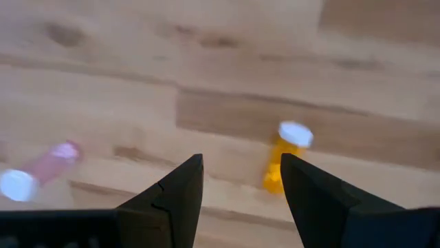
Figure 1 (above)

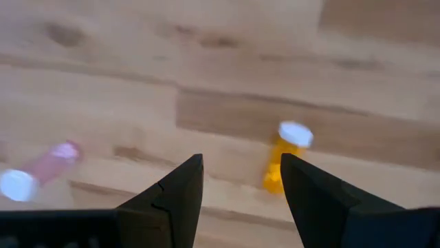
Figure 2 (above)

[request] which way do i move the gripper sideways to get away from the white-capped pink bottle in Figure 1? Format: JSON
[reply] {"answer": "right"}
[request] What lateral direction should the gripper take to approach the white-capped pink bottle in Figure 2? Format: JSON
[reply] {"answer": "left"}
